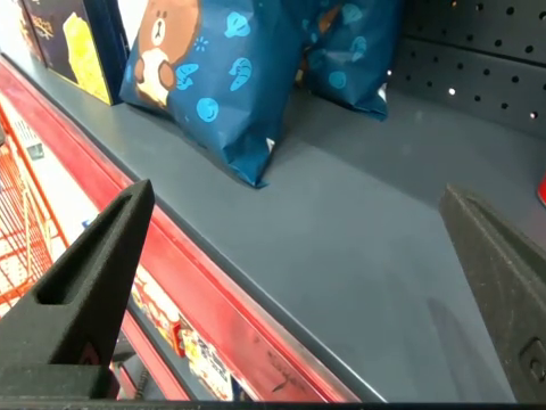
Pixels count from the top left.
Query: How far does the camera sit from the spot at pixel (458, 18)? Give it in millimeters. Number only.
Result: 360
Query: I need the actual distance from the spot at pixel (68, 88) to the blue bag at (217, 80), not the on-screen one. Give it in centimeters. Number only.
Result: 24.5
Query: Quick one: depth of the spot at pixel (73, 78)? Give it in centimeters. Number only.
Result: 41.4
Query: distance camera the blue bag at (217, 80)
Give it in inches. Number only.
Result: 10.2
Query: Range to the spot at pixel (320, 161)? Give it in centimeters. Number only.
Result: 29.4
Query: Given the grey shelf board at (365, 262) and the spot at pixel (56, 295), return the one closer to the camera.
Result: spot at pixel (56, 295)
